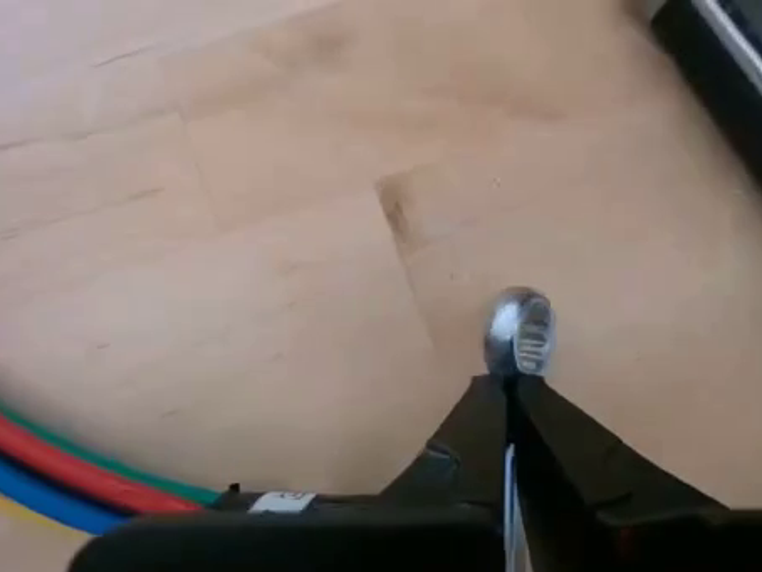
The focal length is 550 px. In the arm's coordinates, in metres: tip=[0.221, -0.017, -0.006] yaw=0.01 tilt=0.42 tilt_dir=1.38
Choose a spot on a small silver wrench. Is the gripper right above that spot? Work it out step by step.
Small silver wrench: pixel (517, 332)
Where the gripper would land: (498, 398)
Error right in the image ≈ 0.003 m
Error up in the image ≈ 0.014 m
Image right, in the arm's axes = (cos(yaw), sin(yaw)) = (cos(0.01), sin(0.01)) = (1.000, 0.010)
Image up, in the arm's axes = (-sin(yaw), cos(yaw)) = (-0.010, 1.000)
Move = error right × image right + error up × image up = 0.003 × (1.000, 0.010) + 0.014 × (-0.010, 1.000) = (0.003, 0.014) m
Target = tip + move = (0.221, -0.017) + (0.003, 0.014) = (0.224, -0.003) m
Distance to move = √(0.003² + 0.014²) = 0.014 m
Lined up (within 0.02 m)? 0.014 < 0.02, so yes
